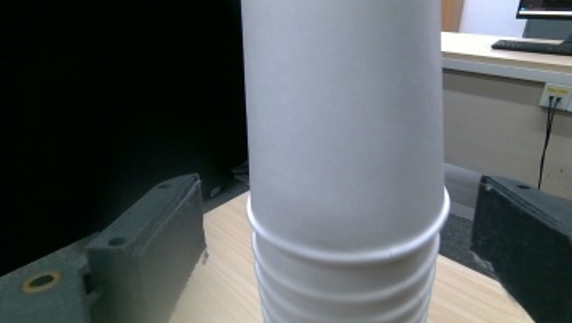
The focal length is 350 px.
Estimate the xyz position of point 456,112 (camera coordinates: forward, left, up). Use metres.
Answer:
(1.492, -0.751, 0.215)

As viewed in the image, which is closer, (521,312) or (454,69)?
(521,312)

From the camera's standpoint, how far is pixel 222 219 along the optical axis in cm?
60.9

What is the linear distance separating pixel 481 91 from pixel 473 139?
0.213 metres

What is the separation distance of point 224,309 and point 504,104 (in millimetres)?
1366

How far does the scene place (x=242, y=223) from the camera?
0.597m

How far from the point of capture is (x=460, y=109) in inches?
57.90

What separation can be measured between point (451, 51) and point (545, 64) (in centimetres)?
36.3

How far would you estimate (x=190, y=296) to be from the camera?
1.520ft

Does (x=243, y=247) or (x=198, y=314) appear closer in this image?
(x=198, y=314)

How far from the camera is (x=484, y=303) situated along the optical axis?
421 mm

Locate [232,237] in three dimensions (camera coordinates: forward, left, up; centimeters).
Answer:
(56.7, 8.6, -12.3)

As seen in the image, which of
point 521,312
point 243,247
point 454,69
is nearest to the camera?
point 521,312

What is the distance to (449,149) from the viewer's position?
61.90 inches

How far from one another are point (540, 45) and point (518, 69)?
0.297 meters

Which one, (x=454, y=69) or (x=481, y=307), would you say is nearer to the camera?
(x=481, y=307)

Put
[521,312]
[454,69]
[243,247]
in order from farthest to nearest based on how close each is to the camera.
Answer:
[454,69] → [243,247] → [521,312]

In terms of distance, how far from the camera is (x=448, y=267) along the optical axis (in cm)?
47.7

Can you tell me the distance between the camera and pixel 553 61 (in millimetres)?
1217

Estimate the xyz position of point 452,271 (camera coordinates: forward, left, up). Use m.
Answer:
(0.473, -0.236, -0.155)

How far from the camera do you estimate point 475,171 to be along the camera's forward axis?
59.97 inches

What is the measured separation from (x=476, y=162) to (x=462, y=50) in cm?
49.4

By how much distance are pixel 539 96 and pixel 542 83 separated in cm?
4.7
